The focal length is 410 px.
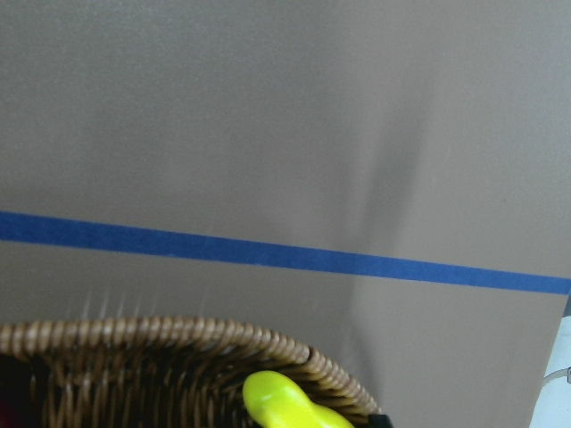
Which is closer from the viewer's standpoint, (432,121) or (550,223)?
(432,121)

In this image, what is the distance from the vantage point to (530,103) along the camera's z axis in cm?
21.3

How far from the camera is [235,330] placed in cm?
13.3

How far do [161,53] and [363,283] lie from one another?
0.132m

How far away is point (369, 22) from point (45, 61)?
12.5 centimetres

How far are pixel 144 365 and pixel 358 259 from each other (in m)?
0.102

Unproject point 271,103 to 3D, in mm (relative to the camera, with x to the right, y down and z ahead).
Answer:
(-6, -44, 165)

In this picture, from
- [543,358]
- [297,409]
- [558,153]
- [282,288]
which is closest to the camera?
[297,409]

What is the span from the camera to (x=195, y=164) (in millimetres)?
159

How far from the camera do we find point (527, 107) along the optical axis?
21.3cm

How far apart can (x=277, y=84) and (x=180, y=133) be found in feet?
0.142

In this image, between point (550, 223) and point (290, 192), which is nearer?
point (290, 192)

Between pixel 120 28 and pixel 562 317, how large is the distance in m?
0.285

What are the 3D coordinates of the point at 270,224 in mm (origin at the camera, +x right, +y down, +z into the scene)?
(-6, 5, 175)

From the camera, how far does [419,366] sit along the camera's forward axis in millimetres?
219

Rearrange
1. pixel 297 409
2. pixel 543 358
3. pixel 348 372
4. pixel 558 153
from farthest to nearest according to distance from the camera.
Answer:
pixel 543 358 > pixel 558 153 > pixel 348 372 > pixel 297 409

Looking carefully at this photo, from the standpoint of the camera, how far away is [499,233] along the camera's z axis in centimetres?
22.2

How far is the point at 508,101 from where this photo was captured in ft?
0.681

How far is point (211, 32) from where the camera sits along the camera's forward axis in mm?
152

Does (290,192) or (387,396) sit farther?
(387,396)

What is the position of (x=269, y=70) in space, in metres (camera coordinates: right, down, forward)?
(-0.006, -0.056, 0.162)

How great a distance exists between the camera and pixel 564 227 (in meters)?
0.239
